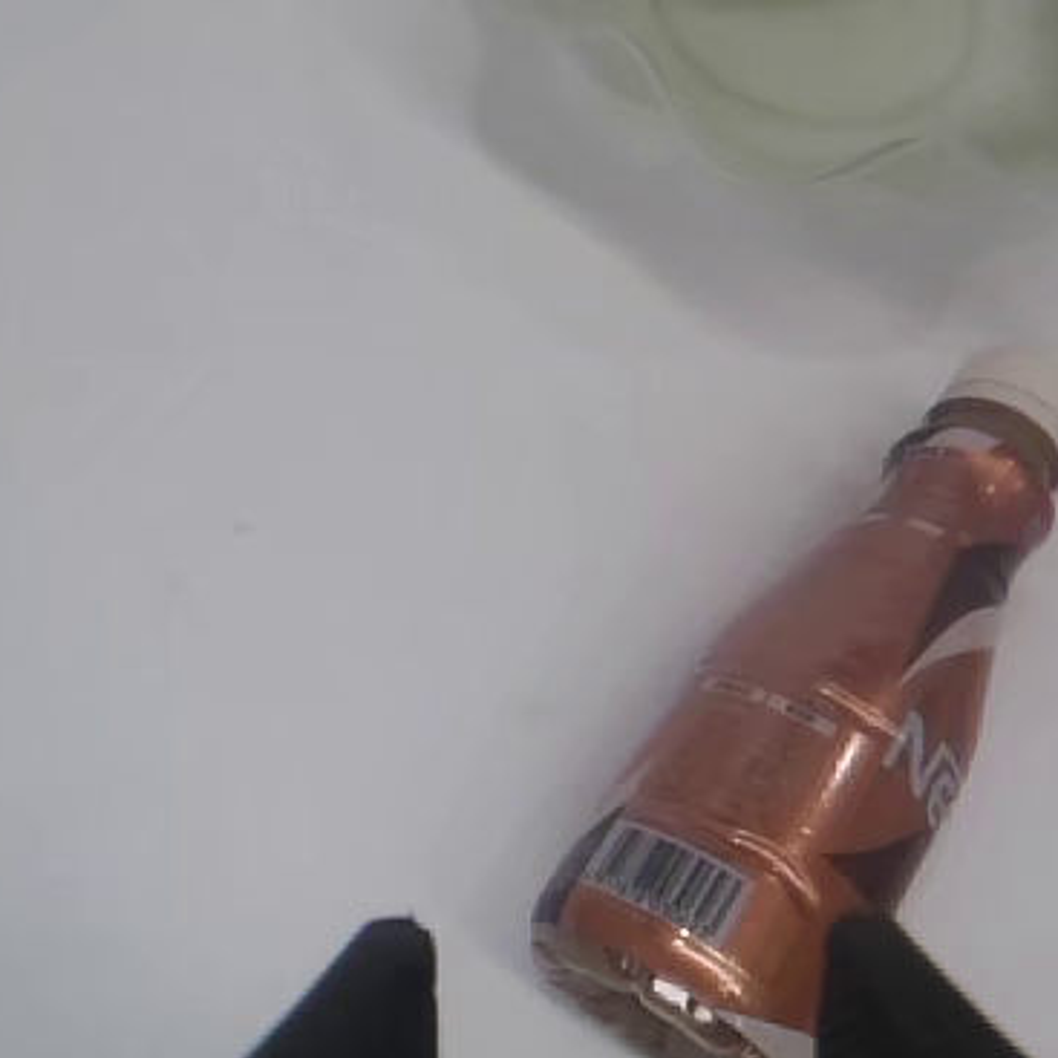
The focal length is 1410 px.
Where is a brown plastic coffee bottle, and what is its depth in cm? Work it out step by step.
Location: (785, 805)
Opposite edges: (723, 635), (967, 770)
Size in pixels = sqrt((967 - 723)**2 + (770 - 635)**2) = 279 px
True size ~ 5.2 cm
Distance from the camera = focal length * true size / size in pixels = 1410 * 5.2 / 279 = 26.3 cm
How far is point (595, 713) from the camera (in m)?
0.30
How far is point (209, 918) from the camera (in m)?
0.28
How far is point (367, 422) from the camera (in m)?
0.32
